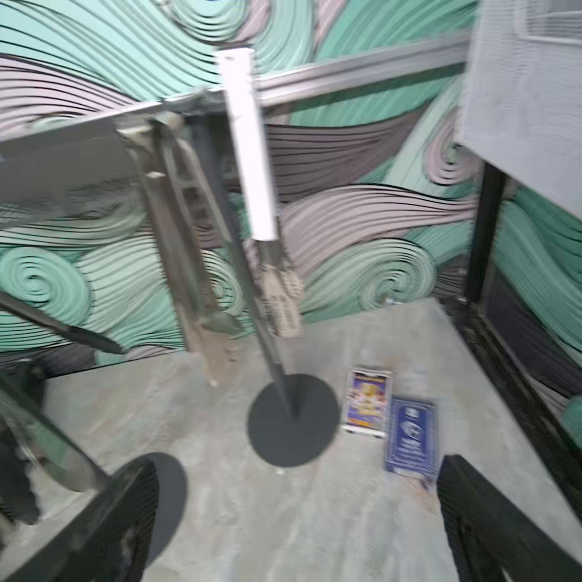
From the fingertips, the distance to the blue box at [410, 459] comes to 38 centimetres.
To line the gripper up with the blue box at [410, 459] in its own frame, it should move 15 centimetres right and 27 centimetres down.
